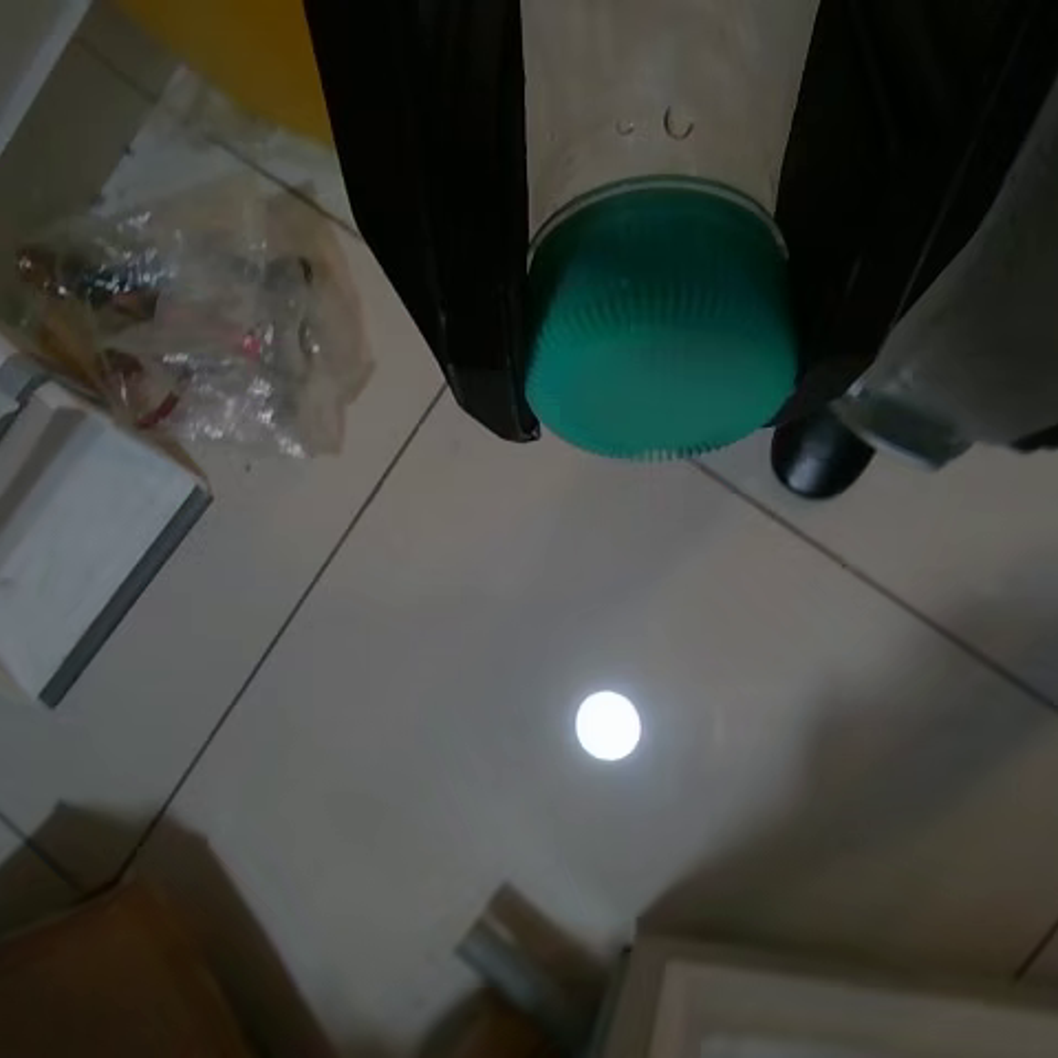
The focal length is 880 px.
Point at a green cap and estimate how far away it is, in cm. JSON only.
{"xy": [660, 298], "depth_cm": 7.9}
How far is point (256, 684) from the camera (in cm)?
67.5
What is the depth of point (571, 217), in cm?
8.2
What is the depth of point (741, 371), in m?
0.084
